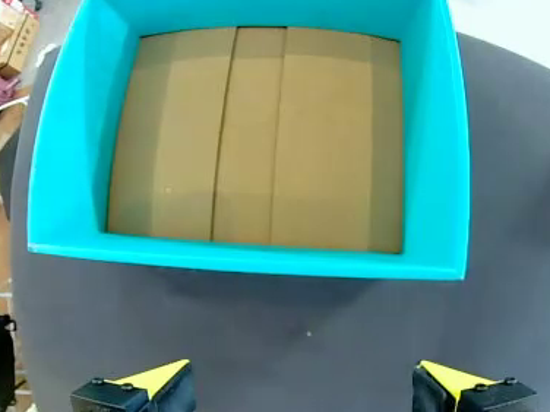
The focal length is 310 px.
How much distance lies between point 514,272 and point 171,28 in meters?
0.567

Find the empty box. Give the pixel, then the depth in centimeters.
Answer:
(265, 135), 34.7 centimeters

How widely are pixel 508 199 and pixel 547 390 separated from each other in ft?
1.116

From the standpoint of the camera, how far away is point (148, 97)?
1.199ft

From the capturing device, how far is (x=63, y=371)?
13.86 inches

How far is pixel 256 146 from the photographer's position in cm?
34.7

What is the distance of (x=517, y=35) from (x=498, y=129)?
0.214 meters

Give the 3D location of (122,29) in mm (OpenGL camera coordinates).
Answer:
(-207, 241, -329)

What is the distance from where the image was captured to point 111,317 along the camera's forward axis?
0.350 metres

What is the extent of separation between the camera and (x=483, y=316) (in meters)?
0.312

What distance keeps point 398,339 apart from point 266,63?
14.63 inches

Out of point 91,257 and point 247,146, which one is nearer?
point 91,257

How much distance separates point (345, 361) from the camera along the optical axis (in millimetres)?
323

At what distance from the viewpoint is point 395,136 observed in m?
0.336

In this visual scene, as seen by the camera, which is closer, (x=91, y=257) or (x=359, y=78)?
(x=91, y=257)

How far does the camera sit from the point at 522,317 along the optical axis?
306 millimetres

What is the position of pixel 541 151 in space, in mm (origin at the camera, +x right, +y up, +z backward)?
(381, 99, -323)
